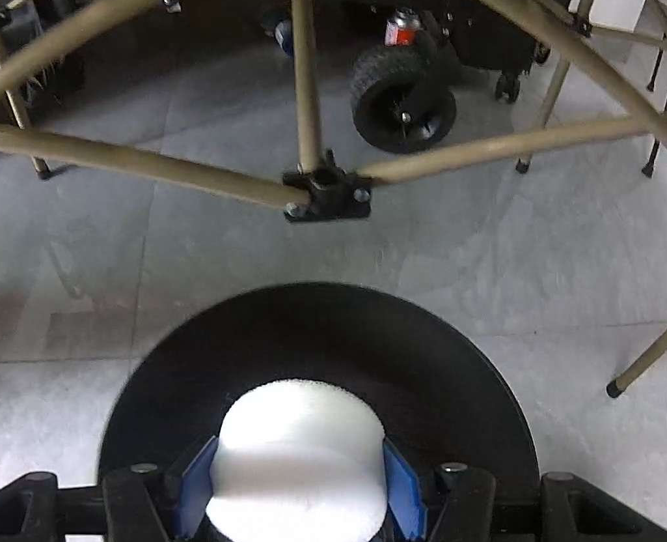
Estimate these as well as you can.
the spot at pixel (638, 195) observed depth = 839 millimetres.
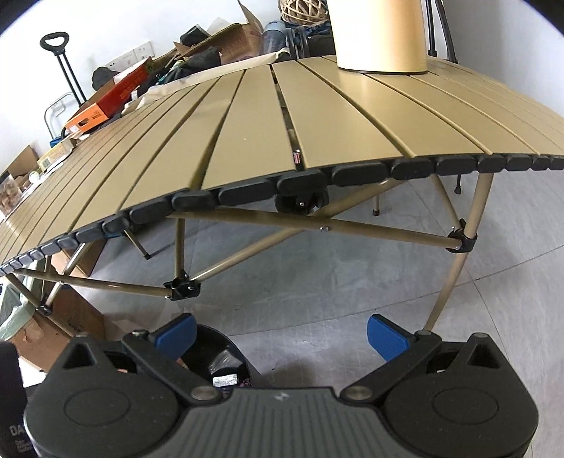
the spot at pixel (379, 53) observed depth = 254 millimetres.
